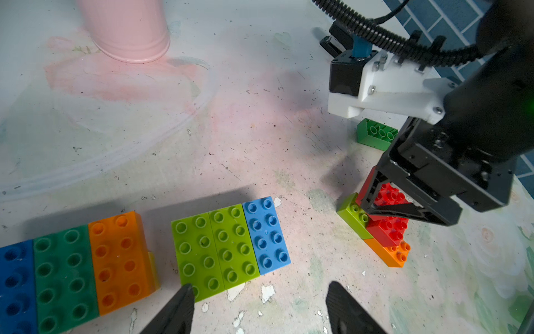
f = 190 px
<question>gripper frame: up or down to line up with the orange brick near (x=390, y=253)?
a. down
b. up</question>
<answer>a.</answer>
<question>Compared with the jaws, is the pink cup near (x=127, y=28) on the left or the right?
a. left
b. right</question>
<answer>a.</answer>
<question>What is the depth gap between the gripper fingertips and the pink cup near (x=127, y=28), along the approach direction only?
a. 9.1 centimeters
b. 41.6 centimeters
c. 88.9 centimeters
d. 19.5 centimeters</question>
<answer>d.</answer>
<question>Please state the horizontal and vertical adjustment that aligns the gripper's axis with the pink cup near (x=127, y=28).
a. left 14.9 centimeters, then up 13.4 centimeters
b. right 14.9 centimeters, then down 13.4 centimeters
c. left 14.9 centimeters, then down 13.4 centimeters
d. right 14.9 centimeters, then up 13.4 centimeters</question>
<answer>a.</answer>
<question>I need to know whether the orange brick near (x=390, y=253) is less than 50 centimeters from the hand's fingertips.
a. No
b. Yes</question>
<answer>b.</answer>
